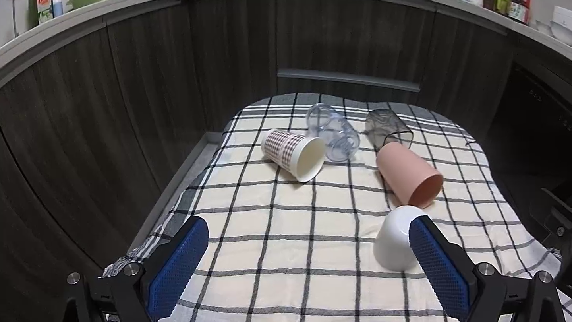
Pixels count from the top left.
- Which half of the picture would contain the pink cup at (416, 183), left or right, after a flip that keeps the left and right edges where they are?
= right
- Discarding the one that sits lower in the picture, which of the white cup at (394, 254) or the paper cup at (296, 154) is kept?
= the paper cup
- From which side should air be blown at the pink cup at (416, 183) to move it toward the photo's middle, right or left?
= right
